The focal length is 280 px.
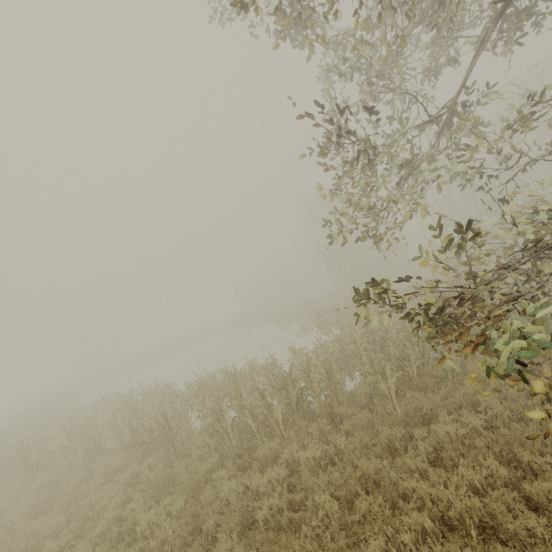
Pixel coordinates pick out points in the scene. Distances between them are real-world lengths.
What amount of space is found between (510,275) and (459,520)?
3767 mm

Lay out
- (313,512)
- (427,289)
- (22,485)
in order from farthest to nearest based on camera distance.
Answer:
(22,485) → (313,512) → (427,289)

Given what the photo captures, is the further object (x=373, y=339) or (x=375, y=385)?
(x=373, y=339)

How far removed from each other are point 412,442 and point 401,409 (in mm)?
763

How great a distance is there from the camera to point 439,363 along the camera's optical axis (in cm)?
316

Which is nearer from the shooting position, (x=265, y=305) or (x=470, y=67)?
(x=470, y=67)

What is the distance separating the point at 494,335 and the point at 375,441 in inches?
163

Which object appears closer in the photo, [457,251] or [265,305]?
[457,251]

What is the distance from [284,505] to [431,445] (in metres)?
3.18

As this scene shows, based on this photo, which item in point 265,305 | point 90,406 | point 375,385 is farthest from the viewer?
point 265,305

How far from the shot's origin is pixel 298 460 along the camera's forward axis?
6.26 meters

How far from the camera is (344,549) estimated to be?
14.5 ft

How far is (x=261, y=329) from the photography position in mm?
31828

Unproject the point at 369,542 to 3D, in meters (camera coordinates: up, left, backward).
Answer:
(-3.97, -1.39, -4.10)

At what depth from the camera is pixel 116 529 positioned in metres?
6.44

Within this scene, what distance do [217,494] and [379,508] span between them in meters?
3.70

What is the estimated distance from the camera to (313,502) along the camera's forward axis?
5152 millimetres

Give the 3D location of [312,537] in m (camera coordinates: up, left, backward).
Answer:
(-4.42, -0.62, -4.66)

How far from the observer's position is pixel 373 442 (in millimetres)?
6172

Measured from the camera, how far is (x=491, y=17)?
573cm
